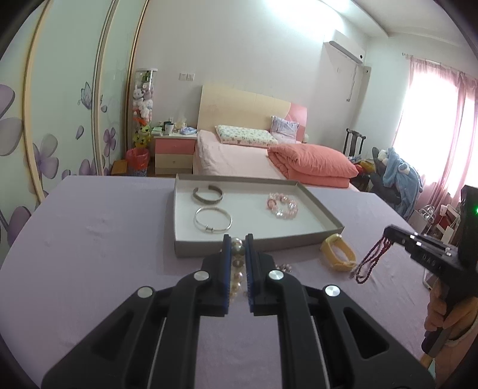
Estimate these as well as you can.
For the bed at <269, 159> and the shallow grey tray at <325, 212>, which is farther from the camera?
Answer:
bed
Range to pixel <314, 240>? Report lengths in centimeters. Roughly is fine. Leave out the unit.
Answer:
32
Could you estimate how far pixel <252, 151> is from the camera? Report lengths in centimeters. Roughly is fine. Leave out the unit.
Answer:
179
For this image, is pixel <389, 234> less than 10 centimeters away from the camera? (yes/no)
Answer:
No.
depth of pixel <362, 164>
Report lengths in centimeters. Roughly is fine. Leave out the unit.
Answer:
208
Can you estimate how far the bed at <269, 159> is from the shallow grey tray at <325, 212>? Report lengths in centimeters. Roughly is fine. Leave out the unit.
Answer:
137
